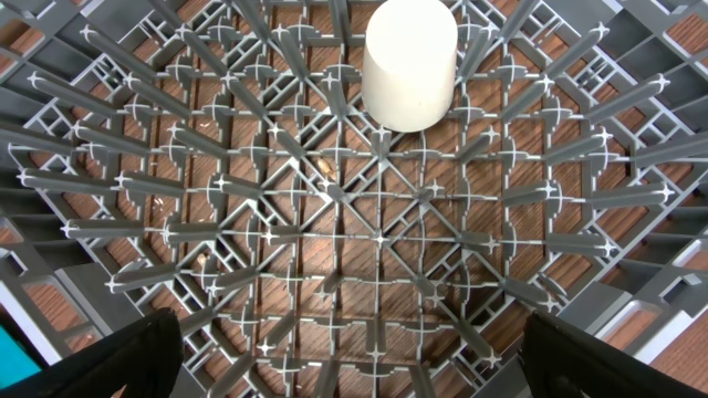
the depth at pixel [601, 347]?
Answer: 7.1 centimetres
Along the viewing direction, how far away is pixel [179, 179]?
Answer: 33.4 centimetres
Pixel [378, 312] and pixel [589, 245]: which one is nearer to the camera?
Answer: pixel [589, 245]
